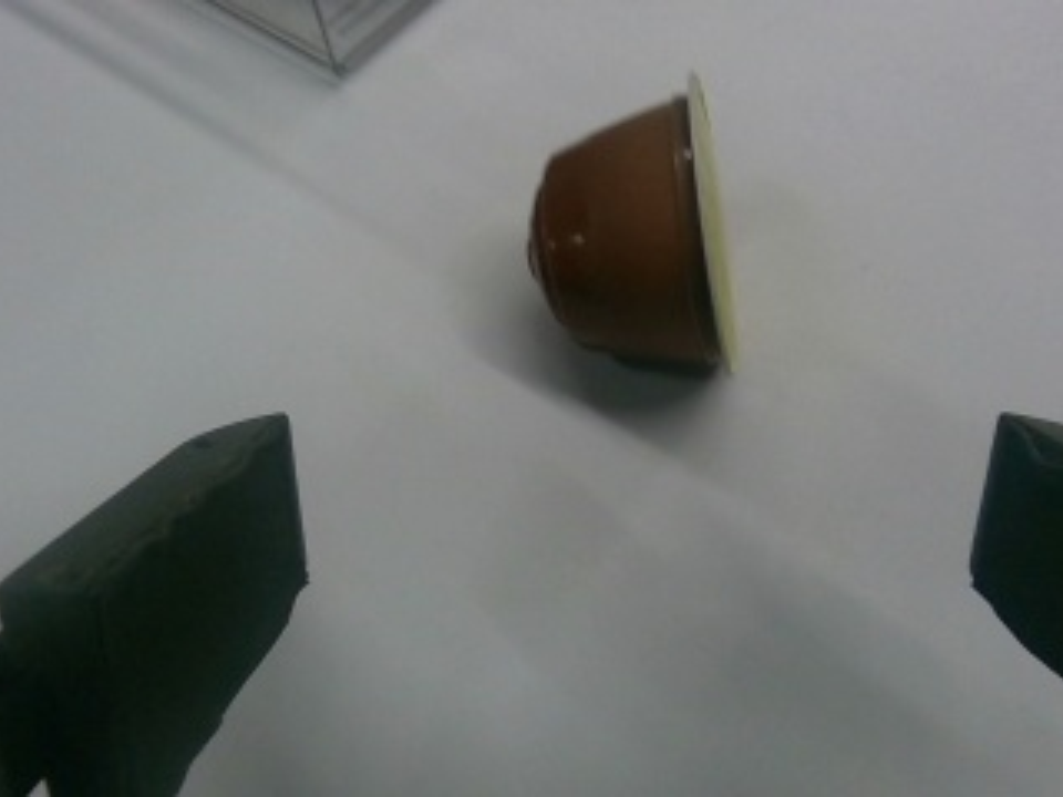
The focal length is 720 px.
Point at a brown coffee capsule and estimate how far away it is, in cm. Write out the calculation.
Location: (626, 220)
Endpoints: (611, 128), (640, 358)
Apparent size = sqrt((640 - 611)^2 + (358 - 128)^2) = 232 px
Real size ≈ 4.0 cm
Distance from the camera = focal length * real size / apparent size = 720 * 4.0 / 232 = 12.4 cm
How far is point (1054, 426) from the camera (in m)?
0.082
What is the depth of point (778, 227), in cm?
16.5
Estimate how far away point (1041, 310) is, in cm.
15.7
